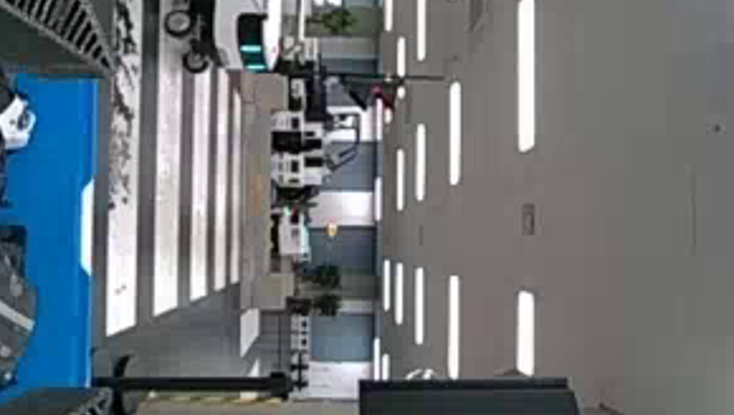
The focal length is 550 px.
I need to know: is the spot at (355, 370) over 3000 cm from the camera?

no

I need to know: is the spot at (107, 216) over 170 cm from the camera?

yes

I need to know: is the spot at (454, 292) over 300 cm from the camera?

yes

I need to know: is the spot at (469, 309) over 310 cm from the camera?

yes

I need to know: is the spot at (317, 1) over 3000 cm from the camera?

no

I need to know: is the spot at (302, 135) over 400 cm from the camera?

yes

